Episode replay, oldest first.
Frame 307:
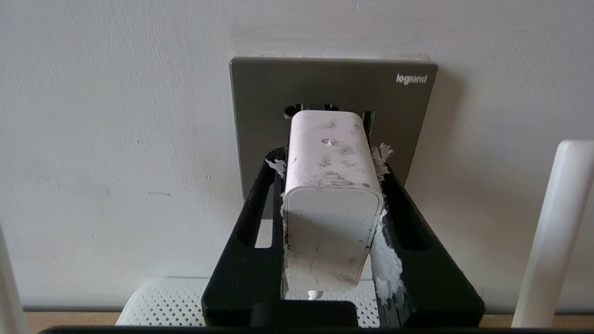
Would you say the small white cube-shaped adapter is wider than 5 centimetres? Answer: No
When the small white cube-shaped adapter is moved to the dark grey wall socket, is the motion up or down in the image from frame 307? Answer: up
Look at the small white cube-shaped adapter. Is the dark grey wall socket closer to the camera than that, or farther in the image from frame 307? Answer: farther
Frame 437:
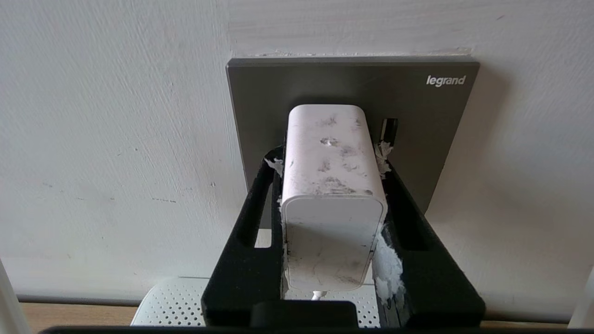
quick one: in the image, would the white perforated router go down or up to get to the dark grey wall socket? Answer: up
